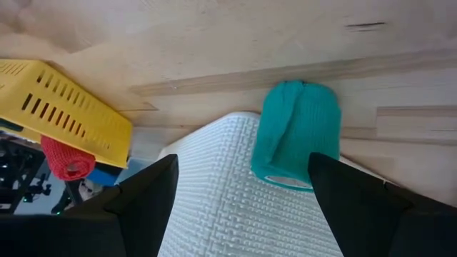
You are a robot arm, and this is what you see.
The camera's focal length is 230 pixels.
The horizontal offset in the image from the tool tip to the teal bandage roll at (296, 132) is 27 millimeters to the right.
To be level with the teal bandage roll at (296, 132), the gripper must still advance 19 millimeters.
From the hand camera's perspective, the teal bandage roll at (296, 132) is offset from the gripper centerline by 10 millimeters up.
